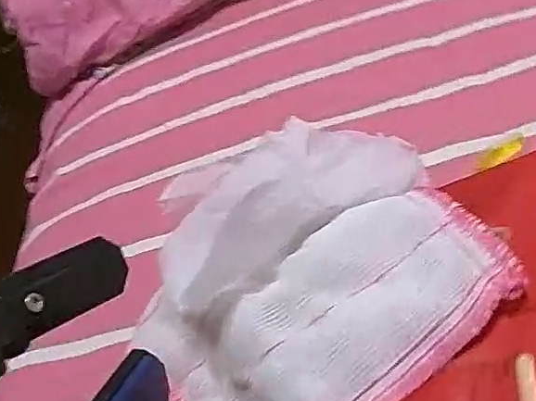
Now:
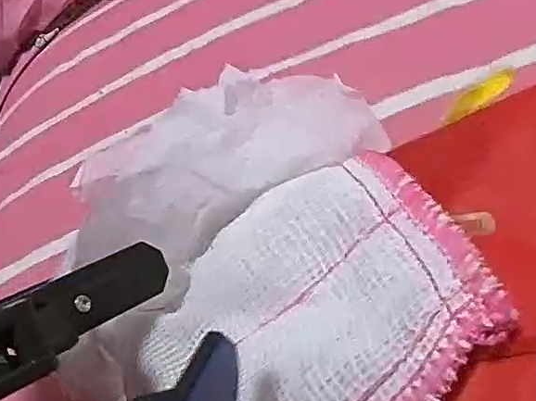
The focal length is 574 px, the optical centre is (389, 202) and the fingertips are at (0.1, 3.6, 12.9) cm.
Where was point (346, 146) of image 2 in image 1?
[406, 183]
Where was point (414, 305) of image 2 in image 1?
[464, 275]
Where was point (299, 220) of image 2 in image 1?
[378, 227]
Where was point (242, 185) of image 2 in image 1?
[331, 203]
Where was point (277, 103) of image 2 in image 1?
[346, 148]
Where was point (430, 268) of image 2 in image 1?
[474, 254]
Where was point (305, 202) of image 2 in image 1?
[382, 216]
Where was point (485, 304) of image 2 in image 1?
[510, 273]
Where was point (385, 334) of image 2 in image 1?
[444, 293]
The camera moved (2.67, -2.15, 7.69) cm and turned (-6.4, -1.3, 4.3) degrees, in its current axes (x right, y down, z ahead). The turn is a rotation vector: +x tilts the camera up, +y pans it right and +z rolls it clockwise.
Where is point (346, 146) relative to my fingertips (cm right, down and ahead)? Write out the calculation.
In image 1: (406, 183)
Lens distortion: small
With the camera's turn undone = (406, 183) rotated by (6.4, 1.3, -4.3) degrees = (415, 117)
Disparity in x = 415 − 346 = 69 px
Pixels from centre = 415 − 389 = 26 px
Depth = (focal length × move right − pixels from centre × move ahead) / disparity = (574 × 2.67 − 26 × 7.69) / 69 = (1532.58 − 199.94) / 69 = 1332.64 / 69 = 19.3 cm
Right of the camera = (x − centre x) × depth / focal length = (346 − 389) × 19.3 / 574 = -1.4 cm
Down from the camera = (y − centre y) × depth / focal length = (146 − 202) × 19.3 / 574 = -1.9 cm
From the fingertips = (right, down, depth) − fingertips = (-1.4, -1.9, 19.3) − (0.1, 3.6, 12.9) = (-1.5, -5.5, 6.4) cm
Is that point where the fingertips would close? no
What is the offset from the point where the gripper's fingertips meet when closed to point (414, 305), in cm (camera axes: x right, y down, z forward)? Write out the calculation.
In image 1: (464, 275)
Lens distortion: small
With the camera's turn undone = (464, 275) rotated by (6.4, 1.3, -4.3) degrees = (480, 204)
Disparity in y = 204 − 305 = -101 px
Pixels from centre = 204 − 202 = 2 px
Depth = (focal length × move down − pixels from centre × move ahead) / disparity = (574 × (-2.15) − 2 × 7.69) / (-101) = (-1234.1 − 15.38) / (-101) = -1249.48 / (-101) = 12.4 cm
Right of the camera = (x − centre x) × depth / focal length = (414 − 389) × 12.4 / 574 = 0.5 cm
Down from the camera = (y − centre y) × depth / focal length = (305 − 202) × 12.4 / 574 = 2.2 cm
From the fingertips = (right, down, depth) − fingertips = (0.5, 2.2, 12.4) − (0.1, 3.6, 12.9) = (0.4, -1.4, -0.5) cm
Is that point where the fingertips would close? maybe
